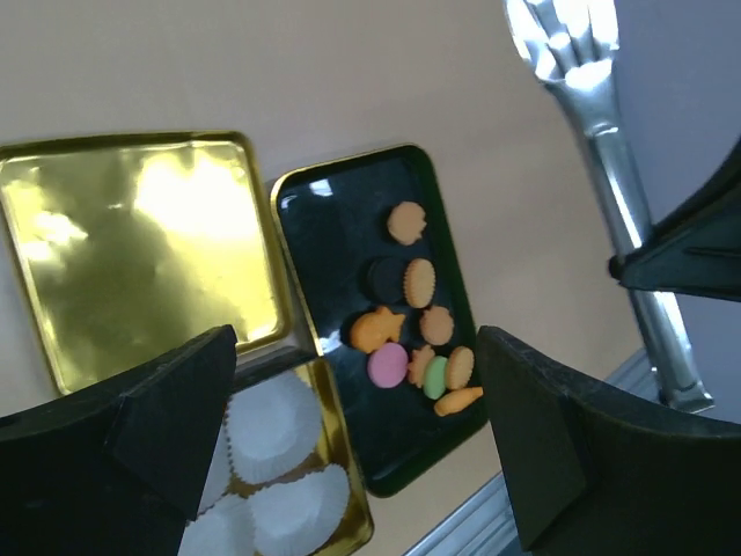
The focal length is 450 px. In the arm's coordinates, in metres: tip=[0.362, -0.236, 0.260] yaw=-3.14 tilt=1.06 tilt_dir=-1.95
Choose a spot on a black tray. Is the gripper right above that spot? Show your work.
Black tray: at (332, 207)
Going straight down, the gripper lands at: (195, 321)
Offset right in the image ≈ 0.118 m
Offset up in the image ≈ 0.102 m
Image right, in the arm's axes = (cos(yaw), sin(yaw)) = (cos(-3.14), sin(-3.14)) = (-1.000, -0.002)
Image up, in the arm's axes = (-sin(yaw), cos(yaw)) = (0.002, -1.000)
Move = offset right × image right + offset up × image up = 0.118 × (-1.000, -0.002) + 0.102 × (0.002, -1.000) = (-0.118, -0.102) m
Target = tip + move = (0.362, -0.236) + (-0.118, -0.102) = (0.244, -0.338) m
Length of the move = √((-0.118)² + (-0.102)²) = 0.156 m
Lined up (within 0.02 m)? 0.156 ≥ 0.02, so no
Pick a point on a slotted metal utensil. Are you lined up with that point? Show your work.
Slotted metal utensil: at (564, 37)
Going straight down, the gripper lands at: (195, 321)
Offset right in the image ≈ 0.113 m
Offset up in the image ≈ 0.137 m
Image right, in the arm's axes = (cos(yaw), sin(yaw)) = (cos(-3.14), sin(-3.14)) = (-1.000, -0.002)
Image up, in the arm's axes = (-sin(yaw), cos(yaw)) = (0.002, -1.000)
Move = offset right × image right + offset up × image up = 0.113 × (-1.000, -0.002) + 0.137 × (0.002, -1.000) = (-0.113, -0.137) m
Target = tip + move = (0.362, -0.236) + (-0.113, -0.137) = (0.249, -0.373) m
Length of the move = √((-0.113)² + (-0.137)²) = 0.178 m
Lined up (within 0.02 m)? 0.178 ≥ 0.02, so no
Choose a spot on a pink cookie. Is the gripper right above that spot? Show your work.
Pink cookie: at (387, 364)
Going straight down, the gripper lands at: (195, 321)
Offset right in the image ≈ 0.177 m
Offset up in the image ≈ -0.044 m
Image right, in the arm's axes = (cos(yaw), sin(yaw)) = (cos(-3.14), sin(-3.14)) = (-1.000, -0.002)
Image up, in the arm's axes = (-sin(yaw), cos(yaw)) = (0.002, -1.000)
Move = offset right × image right + offset up × image up = 0.177 × (-1.000, -0.002) + (-0.044) × (0.002, -1.000) = (-0.177, 0.044) m
Target = tip + move = (0.362, -0.236) + (-0.177, 0.044) = (0.185, -0.192) m
Length of the move = √((-0.177)² + 0.044²) = 0.182 m
Lined up (within 0.02 m)? 0.182 ≥ 0.02, so no
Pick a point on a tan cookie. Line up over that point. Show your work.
Tan cookie: at (408, 225)
Going straight down, the gripper lands at: (195, 321)
Offset right in the image ≈ 0.192 m
Offset up in the image ≈ 0.091 m
Image right, in the arm's axes = (cos(yaw), sin(yaw)) = (cos(-3.14), sin(-3.14)) = (-1.000, -0.002)
Image up, in the arm's axes = (-sin(yaw), cos(yaw)) = (0.002, -1.000)
Move = offset right × image right + offset up × image up = 0.192 × (-1.000, -0.002) + 0.091 × (0.002, -1.000) = (-0.192, -0.091) m
Target = tip + move = (0.362, -0.236) + (-0.192, -0.091) = (0.170, -0.327) m
Length of the move = √((-0.192)² + (-0.091)²) = 0.212 m
Lined up already (within 0.02 m)? 0.212 ≥ 0.02, so no
